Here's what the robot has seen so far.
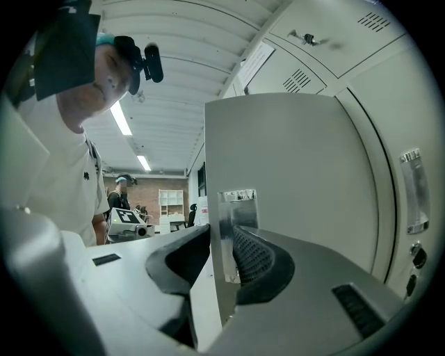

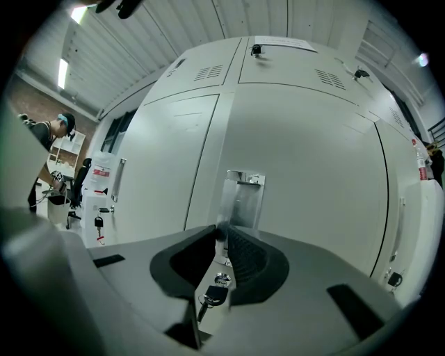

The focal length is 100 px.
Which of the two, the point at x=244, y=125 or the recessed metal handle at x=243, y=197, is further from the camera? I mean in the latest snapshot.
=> the point at x=244, y=125
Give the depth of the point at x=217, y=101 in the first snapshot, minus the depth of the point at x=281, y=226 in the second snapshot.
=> 1.5 in
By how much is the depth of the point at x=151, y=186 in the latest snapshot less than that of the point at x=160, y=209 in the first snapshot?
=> 157.3 in
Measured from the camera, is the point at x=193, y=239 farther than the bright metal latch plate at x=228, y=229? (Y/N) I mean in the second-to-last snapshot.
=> N
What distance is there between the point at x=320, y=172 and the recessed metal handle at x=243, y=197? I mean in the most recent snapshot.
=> 3.7 in
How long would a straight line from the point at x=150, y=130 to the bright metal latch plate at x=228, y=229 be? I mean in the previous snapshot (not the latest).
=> 111.4 in
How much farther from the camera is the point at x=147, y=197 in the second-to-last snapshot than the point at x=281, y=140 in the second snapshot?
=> 156.4 in
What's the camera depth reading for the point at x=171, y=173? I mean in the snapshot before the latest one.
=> 181.5 in
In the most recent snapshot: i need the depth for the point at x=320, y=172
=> 3.8 in
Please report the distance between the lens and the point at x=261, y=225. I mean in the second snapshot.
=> 3.9 in
